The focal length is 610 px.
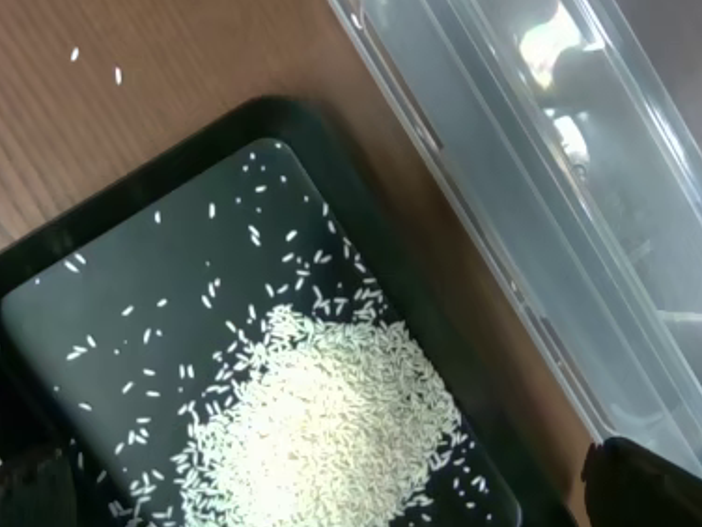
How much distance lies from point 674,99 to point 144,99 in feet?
0.917

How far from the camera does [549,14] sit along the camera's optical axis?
33.4 centimetres

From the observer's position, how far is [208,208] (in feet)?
0.941

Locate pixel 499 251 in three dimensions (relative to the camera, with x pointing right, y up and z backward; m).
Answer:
(0.077, 0.006, -0.320)

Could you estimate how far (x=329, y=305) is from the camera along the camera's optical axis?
0.302 m

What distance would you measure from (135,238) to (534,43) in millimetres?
234

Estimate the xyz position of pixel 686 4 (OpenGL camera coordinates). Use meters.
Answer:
(0.156, 0.121, -0.286)

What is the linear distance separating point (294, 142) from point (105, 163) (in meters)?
0.090

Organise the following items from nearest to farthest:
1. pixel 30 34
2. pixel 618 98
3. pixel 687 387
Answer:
1. pixel 687 387
2. pixel 30 34
3. pixel 618 98

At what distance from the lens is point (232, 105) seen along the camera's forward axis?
0.294 meters

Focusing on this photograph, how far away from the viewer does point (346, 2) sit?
12.04 inches

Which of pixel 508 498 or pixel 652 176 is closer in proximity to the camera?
pixel 508 498

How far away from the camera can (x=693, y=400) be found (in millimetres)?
239

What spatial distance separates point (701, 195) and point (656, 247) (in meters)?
0.040

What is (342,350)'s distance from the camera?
0.303 m

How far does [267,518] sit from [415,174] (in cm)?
18.6

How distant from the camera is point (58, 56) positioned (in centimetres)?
27.6

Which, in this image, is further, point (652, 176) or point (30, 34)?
point (652, 176)

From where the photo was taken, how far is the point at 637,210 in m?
0.345

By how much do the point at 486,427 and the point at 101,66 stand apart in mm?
262

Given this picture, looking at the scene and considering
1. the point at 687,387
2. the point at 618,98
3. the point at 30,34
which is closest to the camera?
the point at 687,387

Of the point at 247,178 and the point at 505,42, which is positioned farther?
the point at 505,42

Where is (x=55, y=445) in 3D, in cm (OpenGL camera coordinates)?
(-13.6, -8.3, -27.1)
